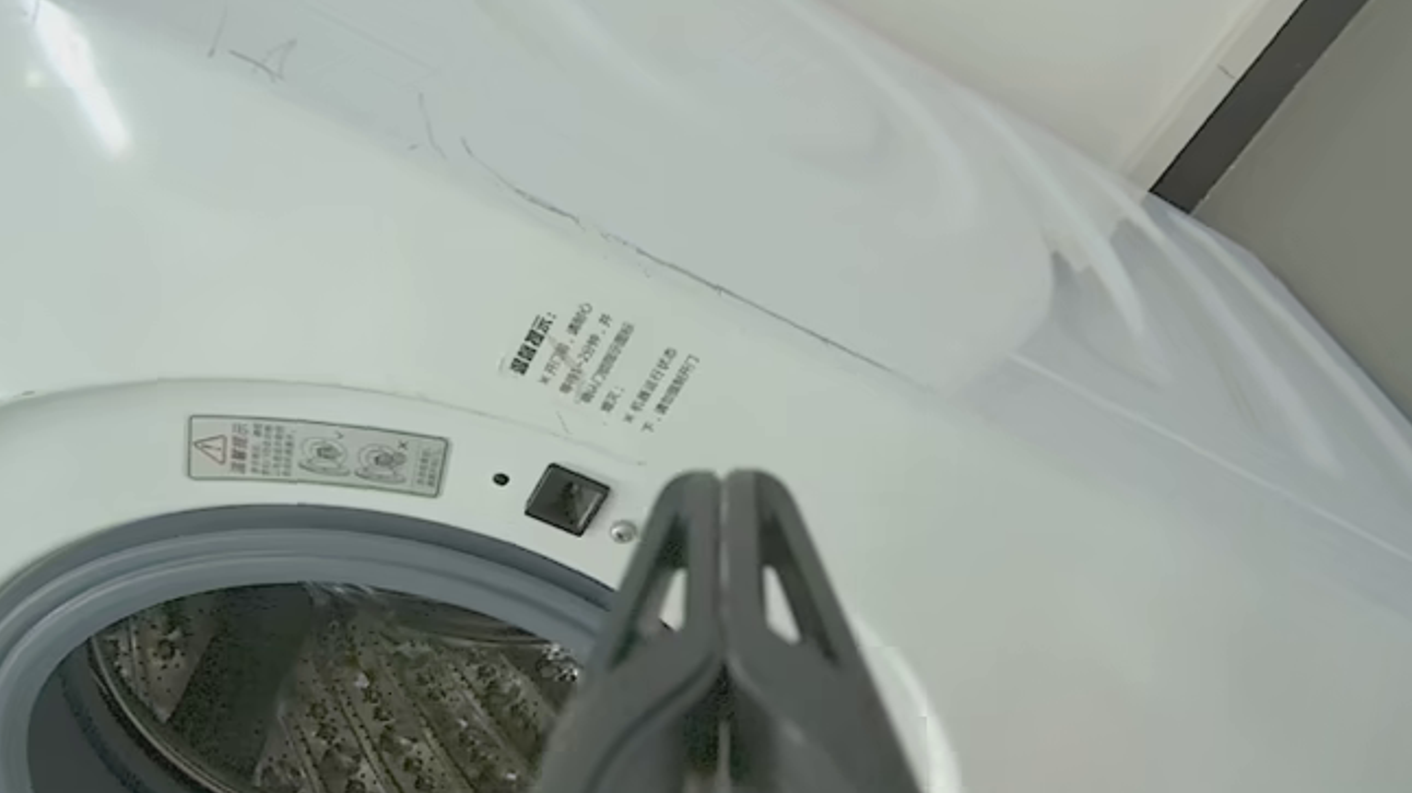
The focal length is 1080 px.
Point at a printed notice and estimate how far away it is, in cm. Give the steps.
Position in the image: (237, 446)
Edge pixels: (188, 445), (445, 465)
Apparent size = sqrt((445 - 188)^2 + (465 - 445)^2) = 258 px
Real size: about 8.2 cm
Distance from the camera = focal length * real size / apparent size = 1080 * 8.2 / 258 = 34.3 cm
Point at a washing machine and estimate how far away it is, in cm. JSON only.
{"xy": [119, 199], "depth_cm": 27.6}
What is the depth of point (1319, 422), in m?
0.537
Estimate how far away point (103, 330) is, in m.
0.298
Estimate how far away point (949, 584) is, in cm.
35.7
